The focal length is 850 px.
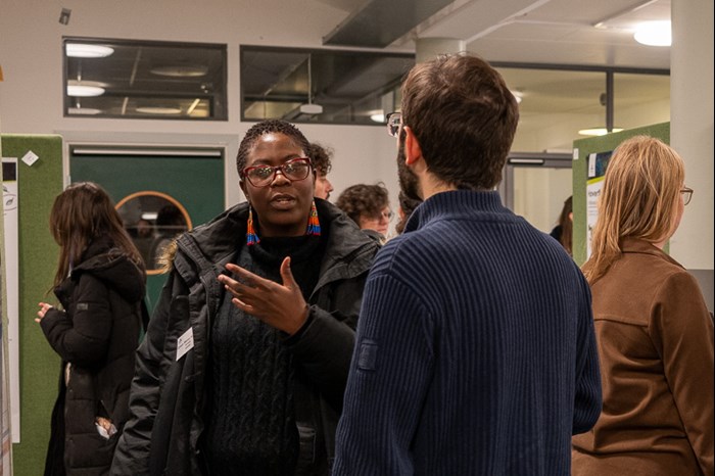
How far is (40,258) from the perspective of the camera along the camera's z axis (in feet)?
12.8

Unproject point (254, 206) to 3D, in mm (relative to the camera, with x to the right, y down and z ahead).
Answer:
(-233, -71, 1921)

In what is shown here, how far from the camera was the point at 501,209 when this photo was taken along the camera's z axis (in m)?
1.20

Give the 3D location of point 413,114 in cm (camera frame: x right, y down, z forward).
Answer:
(8, -17, 118)

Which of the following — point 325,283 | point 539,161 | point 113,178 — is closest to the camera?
point 325,283

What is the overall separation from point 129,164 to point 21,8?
129 cm

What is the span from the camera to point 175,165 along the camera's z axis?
6.25 metres

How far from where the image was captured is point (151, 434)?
6.29 ft

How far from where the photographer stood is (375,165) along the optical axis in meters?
6.65

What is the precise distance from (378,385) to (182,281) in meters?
0.97

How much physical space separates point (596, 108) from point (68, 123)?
457cm

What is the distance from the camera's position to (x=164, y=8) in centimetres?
619

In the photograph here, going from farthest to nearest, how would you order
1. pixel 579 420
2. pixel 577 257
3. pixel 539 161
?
pixel 539 161 > pixel 577 257 > pixel 579 420

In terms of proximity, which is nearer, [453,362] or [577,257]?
[453,362]

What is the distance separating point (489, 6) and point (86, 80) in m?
2.91

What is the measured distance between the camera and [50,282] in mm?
3906

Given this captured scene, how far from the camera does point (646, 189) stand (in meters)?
1.87

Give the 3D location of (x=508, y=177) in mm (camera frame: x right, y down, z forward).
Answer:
(1350, -544, 7574)

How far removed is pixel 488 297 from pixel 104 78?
556cm

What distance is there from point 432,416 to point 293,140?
99 centimetres

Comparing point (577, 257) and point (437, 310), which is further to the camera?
point (577, 257)

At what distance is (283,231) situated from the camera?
1.93 meters

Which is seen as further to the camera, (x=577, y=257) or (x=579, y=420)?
(x=577, y=257)
